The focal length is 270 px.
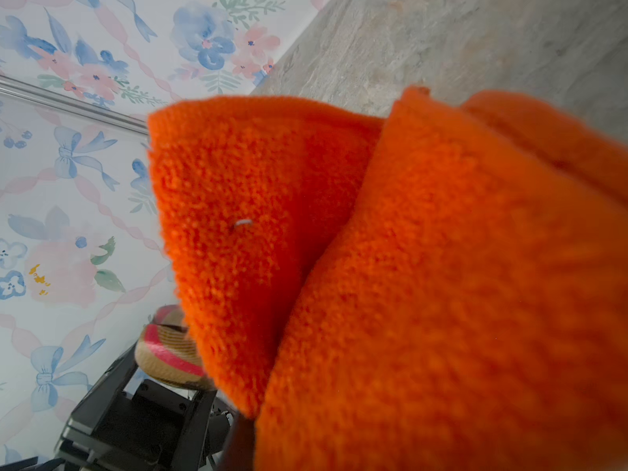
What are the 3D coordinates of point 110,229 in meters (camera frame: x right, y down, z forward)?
(-0.611, -0.017, 0.720)

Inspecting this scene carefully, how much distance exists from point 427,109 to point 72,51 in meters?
0.856

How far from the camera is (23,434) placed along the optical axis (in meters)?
0.538

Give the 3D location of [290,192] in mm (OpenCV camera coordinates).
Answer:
(-7, -10, 67)

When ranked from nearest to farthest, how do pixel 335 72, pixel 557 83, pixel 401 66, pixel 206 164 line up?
pixel 206 164 → pixel 557 83 → pixel 401 66 → pixel 335 72

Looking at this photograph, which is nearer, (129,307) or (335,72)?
(335,72)

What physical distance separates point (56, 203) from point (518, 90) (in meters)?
0.972

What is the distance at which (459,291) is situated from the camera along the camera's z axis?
0.053 metres

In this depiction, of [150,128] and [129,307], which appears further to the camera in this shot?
[129,307]

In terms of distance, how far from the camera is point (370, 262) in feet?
0.203

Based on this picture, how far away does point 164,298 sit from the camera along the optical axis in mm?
789

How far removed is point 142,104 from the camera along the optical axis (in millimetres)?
731

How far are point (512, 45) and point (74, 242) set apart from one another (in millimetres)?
952

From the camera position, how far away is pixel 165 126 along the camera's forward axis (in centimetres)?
5.9

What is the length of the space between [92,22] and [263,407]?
0.776 meters

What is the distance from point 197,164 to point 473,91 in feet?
1.111

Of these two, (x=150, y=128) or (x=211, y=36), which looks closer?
(x=150, y=128)

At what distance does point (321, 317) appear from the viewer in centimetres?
6.2

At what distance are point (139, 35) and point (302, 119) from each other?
2.348 feet

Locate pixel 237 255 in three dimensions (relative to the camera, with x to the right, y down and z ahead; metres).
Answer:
(-0.019, 0.004, 0.062)

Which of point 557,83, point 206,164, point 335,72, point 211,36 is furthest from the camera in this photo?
point 211,36

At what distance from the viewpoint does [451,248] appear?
5.5cm

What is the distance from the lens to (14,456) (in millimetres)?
525
